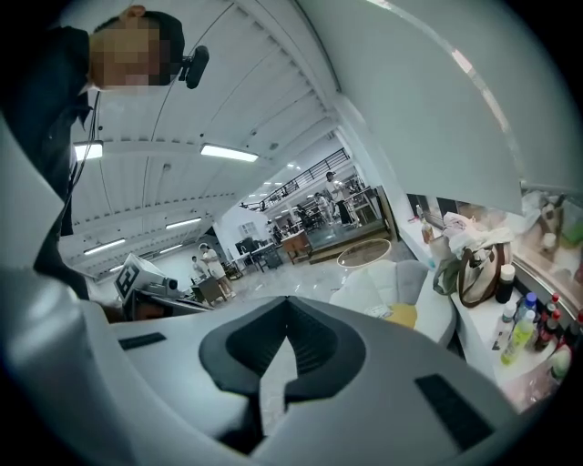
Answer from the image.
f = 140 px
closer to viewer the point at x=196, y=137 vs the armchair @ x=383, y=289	The armchair @ x=383, y=289.
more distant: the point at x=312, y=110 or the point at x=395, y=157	The point at x=312, y=110.
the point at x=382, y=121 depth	0.98 m.
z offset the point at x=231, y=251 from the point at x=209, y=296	1.74 m.
